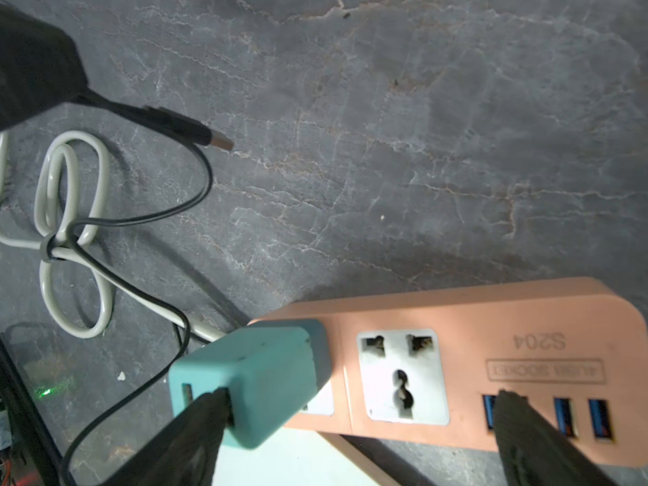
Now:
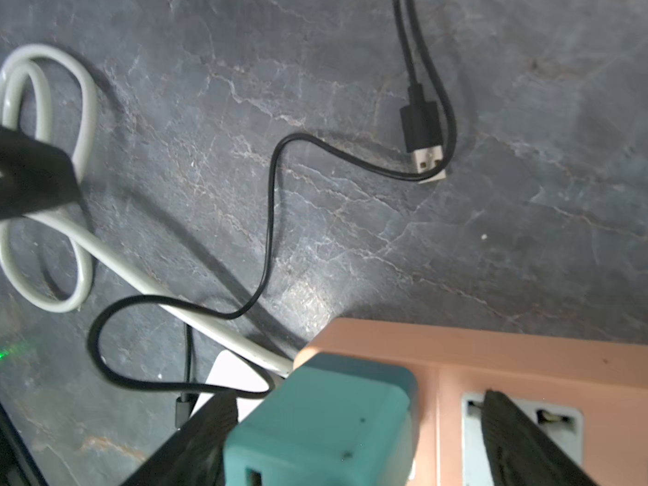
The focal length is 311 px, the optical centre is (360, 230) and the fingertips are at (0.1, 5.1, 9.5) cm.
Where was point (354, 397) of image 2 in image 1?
[264, 334]
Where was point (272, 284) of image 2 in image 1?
[240, 285]
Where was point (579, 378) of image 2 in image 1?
[431, 305]
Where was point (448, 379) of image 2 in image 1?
[345, 324]
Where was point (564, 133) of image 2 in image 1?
[424, 128]
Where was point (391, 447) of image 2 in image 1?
[290, 366]
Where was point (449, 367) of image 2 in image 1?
[345, 314]
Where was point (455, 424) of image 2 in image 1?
[355, 361]
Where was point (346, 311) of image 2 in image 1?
[294, 297]
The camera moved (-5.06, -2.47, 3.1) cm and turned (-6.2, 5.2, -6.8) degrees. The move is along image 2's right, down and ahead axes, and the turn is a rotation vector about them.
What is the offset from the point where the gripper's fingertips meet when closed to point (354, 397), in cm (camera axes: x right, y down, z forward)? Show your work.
In image 1: (264, 334)
Lens distortion: small
Corrected for the turn = (264, 334) rotated by (6.2, -5.2, 6.8) degrees = (225, 287)
Disparity in x = 225 - 354 = -129 px
Pixels from centre = 225 - 360 = -135 px
Depth = (focal length × move right - pixels from centre × move ahead) / disparity = (311 × (-5.06) - (-135) × 3.1) / (-129) = (-1573.66 - (-418.5)) / (-129) = -1155.16 / (-129) = 9.0 cm
Right of the camera ≈ -0.2 cm
Down from the camera ≈ 4.5 cm
From the fingertips = (right, down, depth) - fingertips = (-0.2, 4.5, 9.0) - (0.1, 5.1, 9.5) = (-0.3, -0.6, -0.5) cm
Is that point where the fingertips would close? yes
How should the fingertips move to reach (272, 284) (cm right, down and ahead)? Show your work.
In image 1: (240, 285)
Lens distortion: small
Corrected for the turn = (240, 285) rotated by (6.2, -5.2, 6.8) degrees = (204, 236)
Disparity in x = 204 - 272 = -68 px
Pixels from centre = 204 - 360 = -156 px
Depth = (focal length × move right - pixels from centre × move ahead) / disparity = (311 × (-5.06) - (-156) × 3.1) / (-68) = (-1573.66 - (-483.6)) / (-68) = -1090.06 / (-68) = 16.0 cm
Right of the camera ≈ -4.5 cm
Down from the camera ≈ 2.6 cm
From the fingertips = (right, down, depth) - fingertips = (-4.5, 2.6, 16.0) - (0.1, 5.1, 9.5) = (-4.6, -2.5, 6.5) cm
Is that point where the fingertips would close? no
